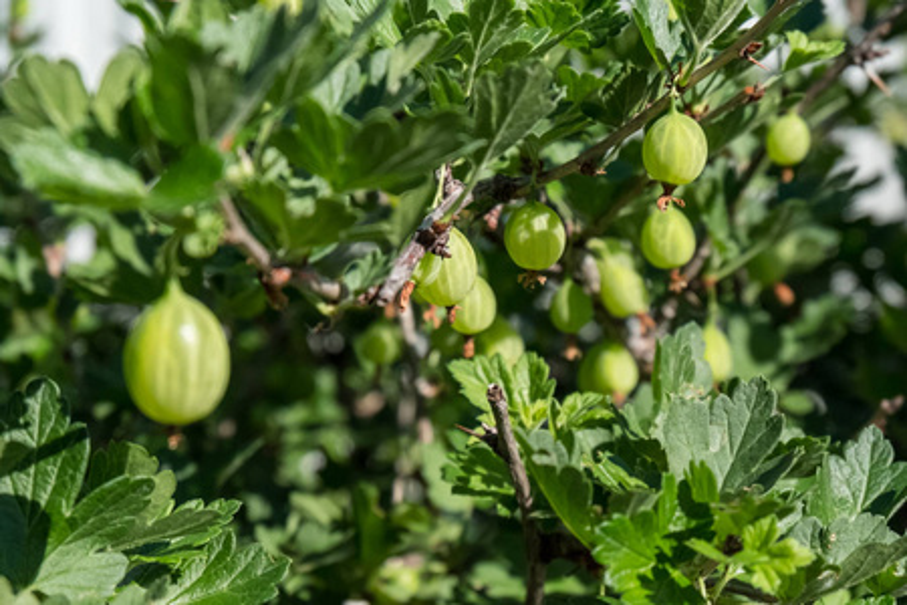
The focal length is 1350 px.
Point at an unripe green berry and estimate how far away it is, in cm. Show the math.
Pixel: (452, 273)
Edge pixels: (440, 305), (466, 238)
Apparent size = √((466 − 440)² + (305 − 238)²) = 72 px
Real size ≈ 1.4 cm
Depth = focal length × real size / apparent size = 1350 × 1.4 / 72 = 26.2 cm
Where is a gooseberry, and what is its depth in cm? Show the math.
Pixel: (176, 359)
Edge pixels: (176, 281), (176, 424)
Apparent size = 424 − 281 = 143 px
Real size ≈ 2.3 cm
Depth = focal length × real size / apparent size = 1350 × 2.3 / 143 = 21.7 cm
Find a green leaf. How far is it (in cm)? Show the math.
Pixel: (373, 146)
Edge pixels: (281, 148), (472, 146)
Apparent size = √((472 − 281)² + (148 − 146)²) = 191 px
Real size ≈ 3.1 cm
Depth = focal length × real size / apparent size = 1350 × 3.1 / 191 = 21.9 cm
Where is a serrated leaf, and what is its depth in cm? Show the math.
Pixel: (724, 434)
Edge pixels: (664, 444), (783, 422)
Apparent size = √((783 − 664)² + (444 − 422)²) = 121 px
Real size ≈ 2.3 cm
Depth = focal length × real size / apparent size = 1350 × 2.3 / 121 = 25.7 cm
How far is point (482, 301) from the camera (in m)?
0.30
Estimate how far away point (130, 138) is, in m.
0.22
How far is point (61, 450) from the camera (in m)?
0.26
